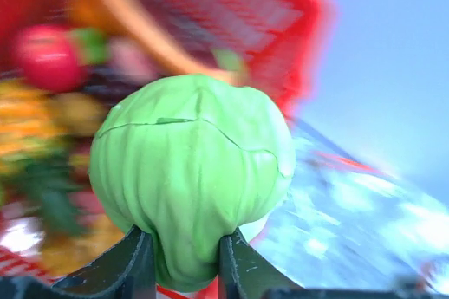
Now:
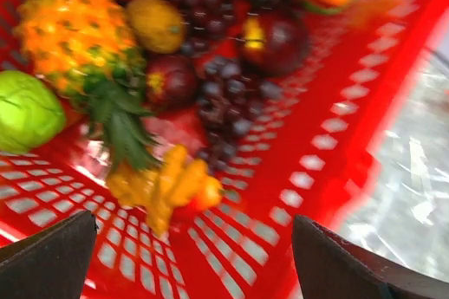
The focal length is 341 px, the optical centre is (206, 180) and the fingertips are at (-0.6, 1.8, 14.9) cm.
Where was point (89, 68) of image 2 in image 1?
[20, 154]
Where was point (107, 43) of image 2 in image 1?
[35, 133]
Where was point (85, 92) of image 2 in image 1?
[18, 174]
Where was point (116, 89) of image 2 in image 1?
[45, 170]
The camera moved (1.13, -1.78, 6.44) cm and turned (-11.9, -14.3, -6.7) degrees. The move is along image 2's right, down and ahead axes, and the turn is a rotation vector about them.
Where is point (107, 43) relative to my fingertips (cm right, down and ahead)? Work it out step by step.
Match in image 1: (35, 133)
Lens distortion: small
With the camera's turn undone = (35, 133) rotated by (11.9, 14.3, 6.7) degrees = (136, 50)
Shift in x = 136 - 107 = 29 px
Pixels from centre = 136 - 206 = -70 px
Depth = (focal length * move right - pixels from centre * move ahead) / shift = (341 * 1.13 - (-70) * 6.44) / 29 = (385.33 - (-450.8)) / 29 = 836.13 / 29 = 28.8 cm
Right of the camera ≈ -8.5 cm
Down from the camera ≈ -11.7 cm
Offset = (right, down, depth) - fingertips = (-8.5, -11.7, 28.8) - (-0.6, 1.8, 14.9) = (-7.9, -13.5, 13.9) cm
Between the fingers? no
